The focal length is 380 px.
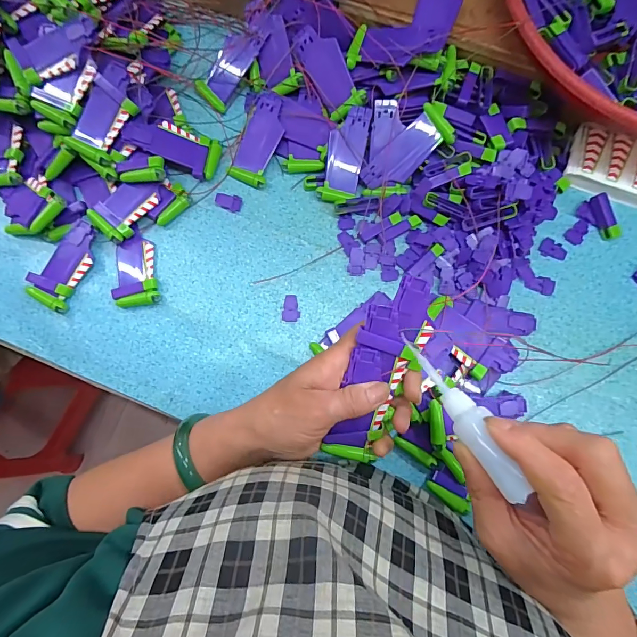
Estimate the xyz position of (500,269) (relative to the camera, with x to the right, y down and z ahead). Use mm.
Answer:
(174, -47, 373)

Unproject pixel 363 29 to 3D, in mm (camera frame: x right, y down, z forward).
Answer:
(42, -275, 368)

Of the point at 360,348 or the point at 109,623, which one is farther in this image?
the point at 360,348

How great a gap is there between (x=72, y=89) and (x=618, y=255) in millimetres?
548

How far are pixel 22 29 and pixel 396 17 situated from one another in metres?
0.351

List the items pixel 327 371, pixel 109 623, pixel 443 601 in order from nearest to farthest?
pixel 109 623
pixel 443 601
pixel 327 371

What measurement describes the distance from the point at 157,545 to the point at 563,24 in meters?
0.482

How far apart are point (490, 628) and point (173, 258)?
373mm

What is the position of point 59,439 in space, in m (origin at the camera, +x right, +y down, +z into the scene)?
(-0.675, 0.315, 0.956)

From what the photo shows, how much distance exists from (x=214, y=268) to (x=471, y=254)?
0.252 meters

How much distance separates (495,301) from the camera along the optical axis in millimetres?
372

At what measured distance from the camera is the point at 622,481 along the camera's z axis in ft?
0.577

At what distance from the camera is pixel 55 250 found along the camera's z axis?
0.371 m

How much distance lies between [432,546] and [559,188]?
352 mm

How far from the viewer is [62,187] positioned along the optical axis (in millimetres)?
386

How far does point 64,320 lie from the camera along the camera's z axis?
36.7 cm

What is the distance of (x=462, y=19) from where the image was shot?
1.185ft

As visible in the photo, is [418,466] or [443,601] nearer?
[443,601]

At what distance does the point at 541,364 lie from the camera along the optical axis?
1.215ft

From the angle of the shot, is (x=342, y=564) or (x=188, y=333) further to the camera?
(x=188, y=333)

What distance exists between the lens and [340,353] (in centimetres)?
27.3

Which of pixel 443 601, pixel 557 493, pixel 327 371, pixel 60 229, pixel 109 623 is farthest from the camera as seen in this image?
pixel 60 229

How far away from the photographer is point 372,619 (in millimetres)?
156
